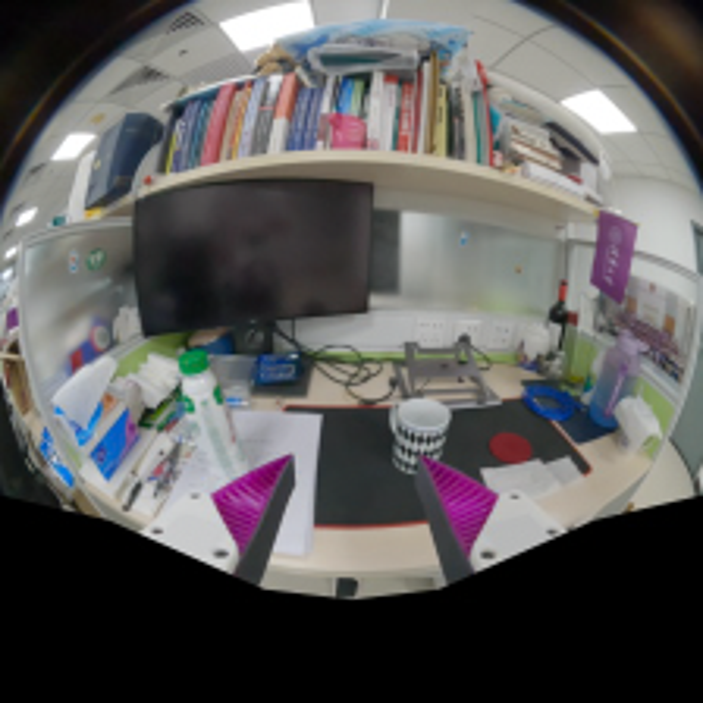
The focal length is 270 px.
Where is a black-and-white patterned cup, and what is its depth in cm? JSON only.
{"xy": [418, 431], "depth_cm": 35.6}
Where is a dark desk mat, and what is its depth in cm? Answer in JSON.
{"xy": [353, 472], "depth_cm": 40.0}
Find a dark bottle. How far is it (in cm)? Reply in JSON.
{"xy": [560, 315], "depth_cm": 64.1}
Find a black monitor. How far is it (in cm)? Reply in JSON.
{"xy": [252, 258], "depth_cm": 55.0}
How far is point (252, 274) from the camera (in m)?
0.564
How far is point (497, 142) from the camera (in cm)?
38.4
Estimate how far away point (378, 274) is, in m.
0.720
